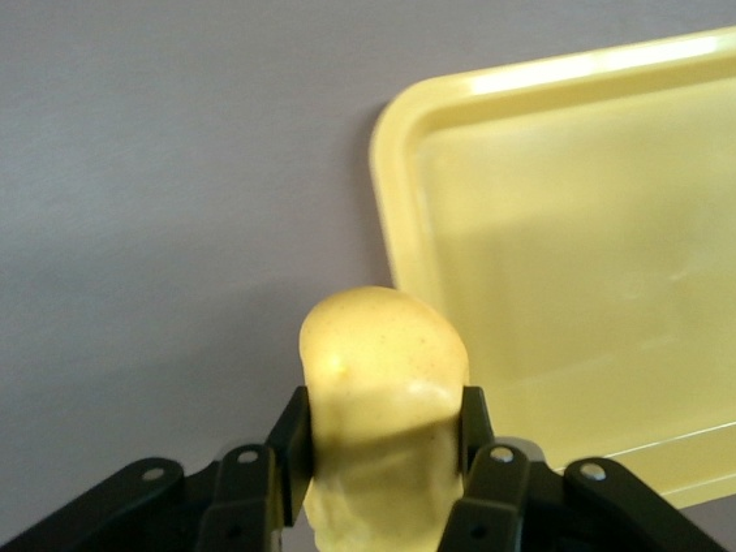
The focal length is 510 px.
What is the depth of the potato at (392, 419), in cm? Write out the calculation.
Actual span ≈ 4.0 cm
Endpoints: (311, 419), (459, 419)
Apparent span = 459 - 311 = 148 px
Depth = focal length × actual span / apparent span = 510 × 4.0 / 148 = 13.8 cm
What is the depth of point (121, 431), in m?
0.277
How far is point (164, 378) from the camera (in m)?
0.275
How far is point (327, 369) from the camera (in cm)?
13.3
